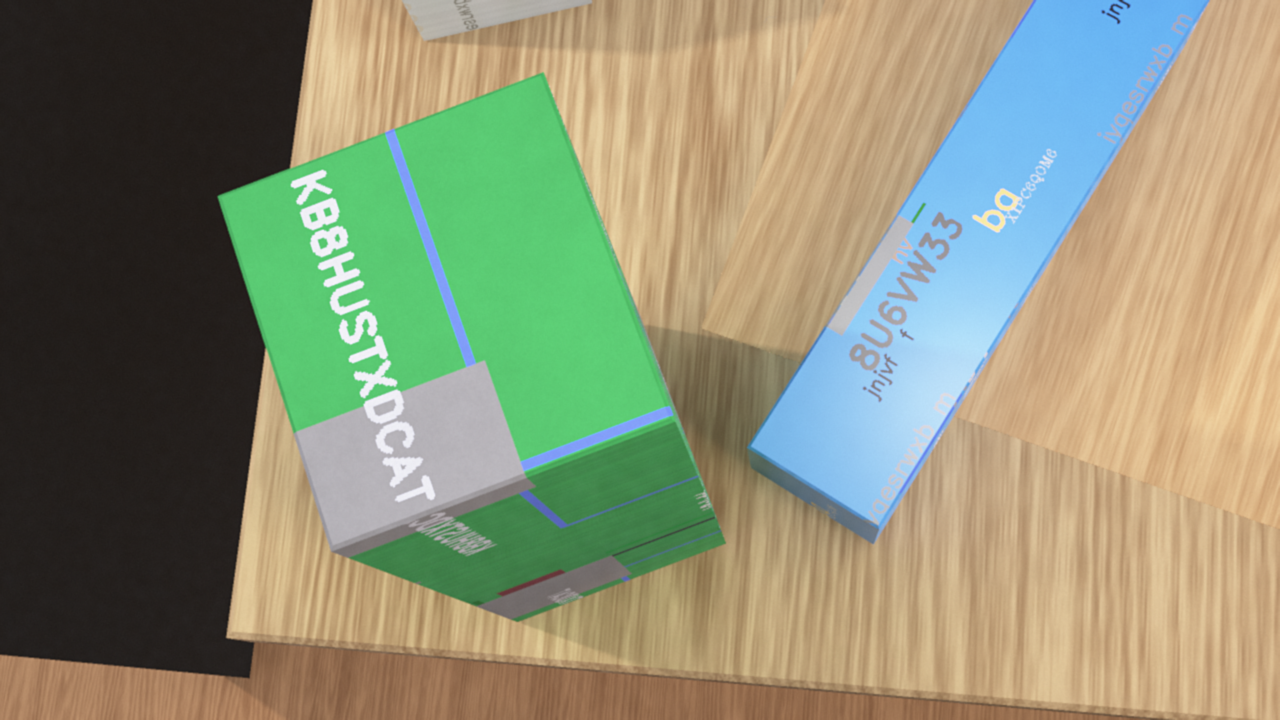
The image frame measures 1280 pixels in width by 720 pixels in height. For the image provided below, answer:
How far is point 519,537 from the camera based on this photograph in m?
0.36

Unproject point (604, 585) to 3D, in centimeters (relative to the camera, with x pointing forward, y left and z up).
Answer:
(48.7, 1.0, -6.5)

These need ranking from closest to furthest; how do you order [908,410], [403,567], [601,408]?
1. [601,408]
2. [403,567]
3. [908,410]

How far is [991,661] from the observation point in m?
0.48

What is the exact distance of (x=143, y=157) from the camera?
0.98 metres

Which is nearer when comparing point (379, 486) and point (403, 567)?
point (379, 486)

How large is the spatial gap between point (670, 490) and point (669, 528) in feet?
0.19

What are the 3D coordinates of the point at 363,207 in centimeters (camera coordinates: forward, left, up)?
(31.3, 5.1, 2.8)

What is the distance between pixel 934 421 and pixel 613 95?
5.93 inches

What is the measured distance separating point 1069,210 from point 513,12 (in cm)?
18.4

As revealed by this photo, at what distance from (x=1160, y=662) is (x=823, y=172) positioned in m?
0.17

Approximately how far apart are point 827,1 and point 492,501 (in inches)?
10.75

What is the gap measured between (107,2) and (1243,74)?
24.82 inches

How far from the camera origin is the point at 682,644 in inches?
19.35

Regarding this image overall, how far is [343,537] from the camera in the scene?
0.30 m

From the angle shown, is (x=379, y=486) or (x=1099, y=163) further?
(x=1099, y=163)

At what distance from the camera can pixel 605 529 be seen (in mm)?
389

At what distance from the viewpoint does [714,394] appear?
50.6 centimetres

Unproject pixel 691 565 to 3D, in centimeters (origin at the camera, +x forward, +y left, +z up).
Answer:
(49.6, -1.5, -6.0)

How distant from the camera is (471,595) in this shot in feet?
1.35

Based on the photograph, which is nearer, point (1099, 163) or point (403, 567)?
point (403, 567)

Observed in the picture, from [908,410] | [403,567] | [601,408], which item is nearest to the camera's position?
[601,408]

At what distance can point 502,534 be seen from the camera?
0.35 meters
